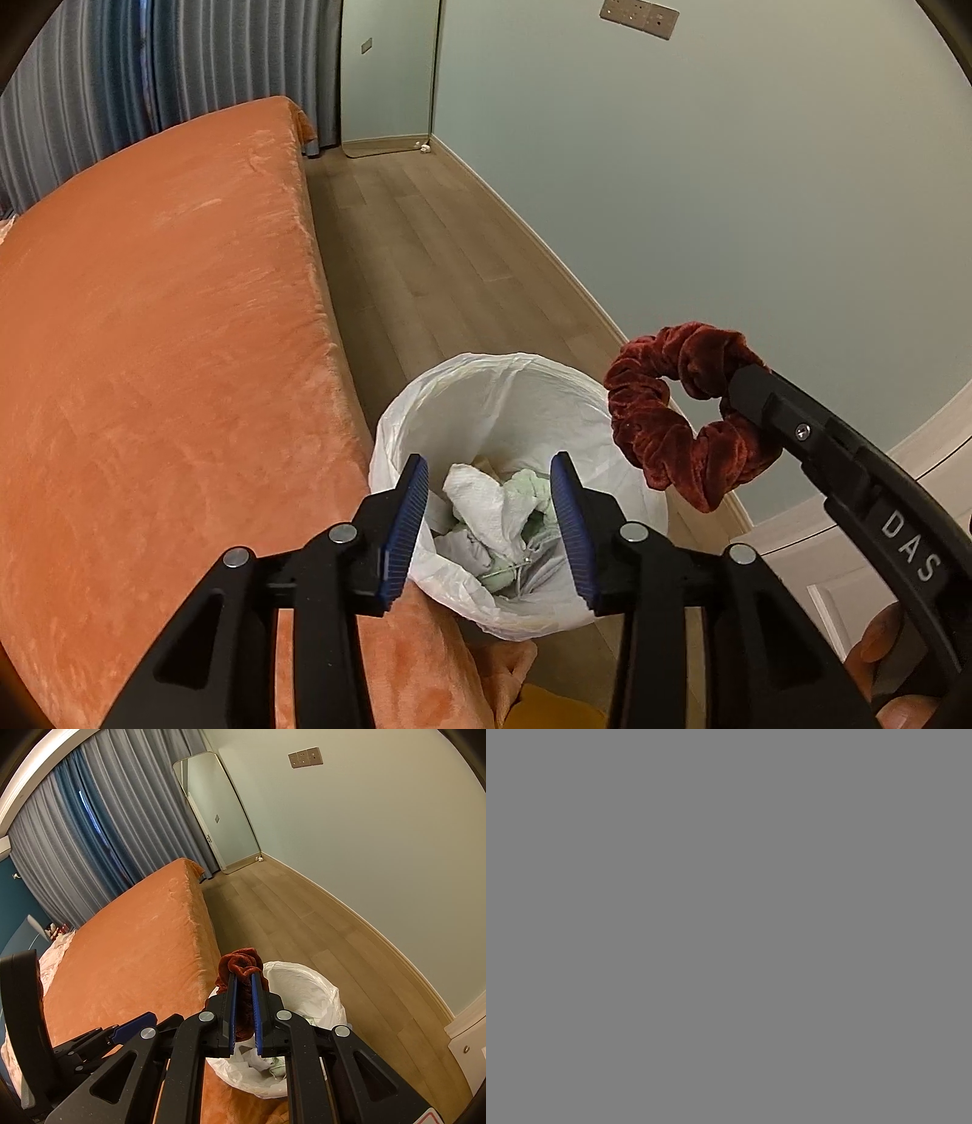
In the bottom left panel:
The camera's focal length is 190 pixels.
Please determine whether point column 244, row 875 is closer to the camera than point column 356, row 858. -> no
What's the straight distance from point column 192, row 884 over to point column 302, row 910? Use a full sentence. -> A straight line from point column 192, row 884 to point column 302, row 910 would be 0.73 metres long.
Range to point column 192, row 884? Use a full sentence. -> The z-distance from the camera to point column 192, row 884 is 1.08 metres.
